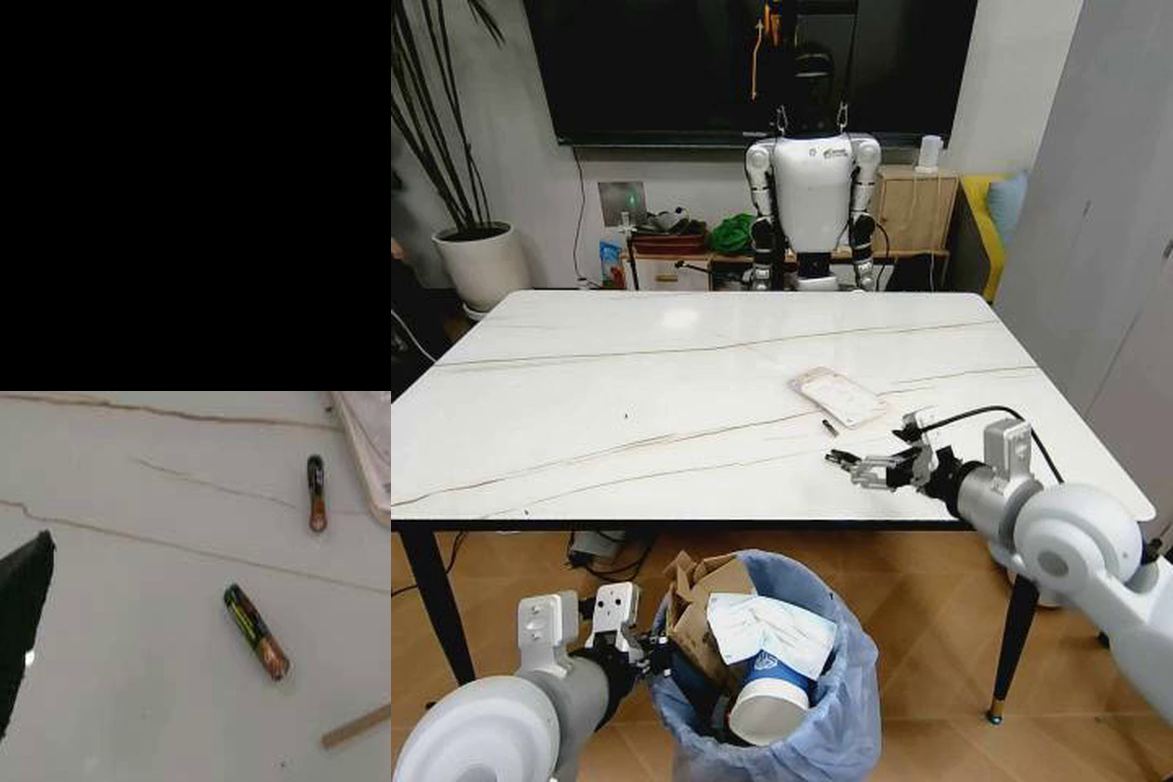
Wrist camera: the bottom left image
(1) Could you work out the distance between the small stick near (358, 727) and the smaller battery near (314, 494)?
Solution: Approximately 10.6 centimeters.
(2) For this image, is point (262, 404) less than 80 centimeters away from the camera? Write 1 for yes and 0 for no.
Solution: 1
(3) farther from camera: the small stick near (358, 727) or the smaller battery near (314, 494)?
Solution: The smaller battery.
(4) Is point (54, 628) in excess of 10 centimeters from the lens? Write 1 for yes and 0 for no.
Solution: 1
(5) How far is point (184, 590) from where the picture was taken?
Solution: Approximately 25.6 centimeters.
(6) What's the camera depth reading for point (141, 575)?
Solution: Approximately 26.5 centimeters.
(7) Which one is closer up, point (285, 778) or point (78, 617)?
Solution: Point (285, 778).
